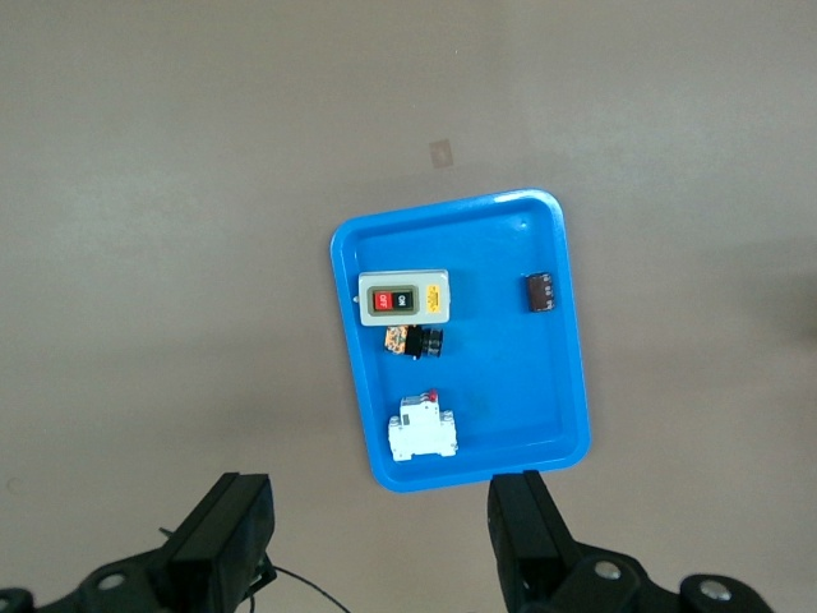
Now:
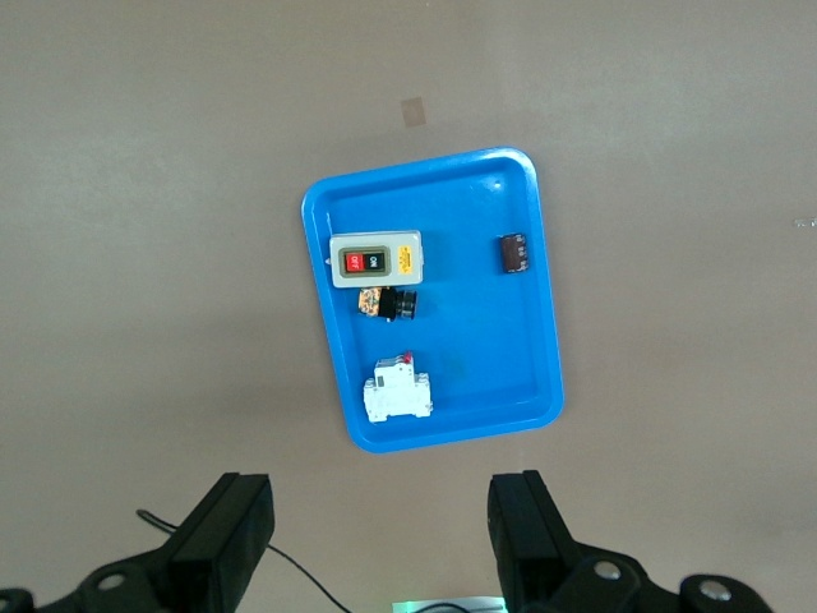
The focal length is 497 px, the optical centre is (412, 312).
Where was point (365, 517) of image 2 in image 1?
[387, 558]
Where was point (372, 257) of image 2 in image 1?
[400, 296]
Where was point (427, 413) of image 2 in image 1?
[452, 452]
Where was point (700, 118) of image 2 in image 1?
[723, 160]
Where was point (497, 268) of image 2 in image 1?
[523, 307]
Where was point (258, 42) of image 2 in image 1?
[291, 87]
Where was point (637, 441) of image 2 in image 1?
[665, 482]
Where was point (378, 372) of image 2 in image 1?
[404, 410]
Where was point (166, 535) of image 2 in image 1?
hidden
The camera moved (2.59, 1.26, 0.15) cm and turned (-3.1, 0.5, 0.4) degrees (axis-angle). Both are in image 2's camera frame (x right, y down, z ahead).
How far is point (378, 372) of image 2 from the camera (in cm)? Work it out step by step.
Match in image 1: (404, 410)
Lens distortion: small
With the camera's turn undone = (404, 410) rotated by (3.1, -0.5, -0.4) degrees = (400, 382)
Parallax in x = 400 − 378 = 22 px
Pixels from centre = 400 − 412 = -12 px
Depth = (focal length × move right − pixels from centre × move ahead) / parallax = (497 × 2.59 − (-12) × 0.15) / 22 = (1287.23 − (-1.8)) / 22 = 1289.03 / 22 = 58.6 cm
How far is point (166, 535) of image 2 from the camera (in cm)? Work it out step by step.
Match in image 1: hidden, so can't triangulate
Depth by eye ≈ 67.1 cm
